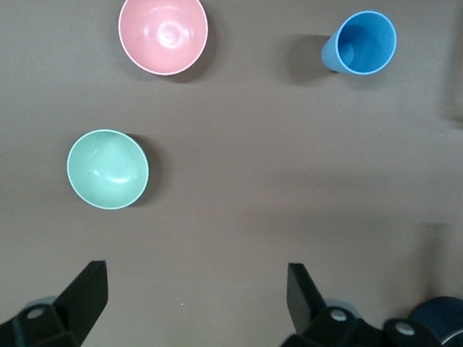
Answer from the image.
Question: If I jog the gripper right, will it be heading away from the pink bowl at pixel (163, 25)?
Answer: Yes.

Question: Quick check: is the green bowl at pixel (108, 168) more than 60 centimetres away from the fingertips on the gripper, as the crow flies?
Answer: No.

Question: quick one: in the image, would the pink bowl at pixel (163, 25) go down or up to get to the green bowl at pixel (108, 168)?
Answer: Down.

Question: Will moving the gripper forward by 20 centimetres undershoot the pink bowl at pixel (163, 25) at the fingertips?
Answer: Yes.

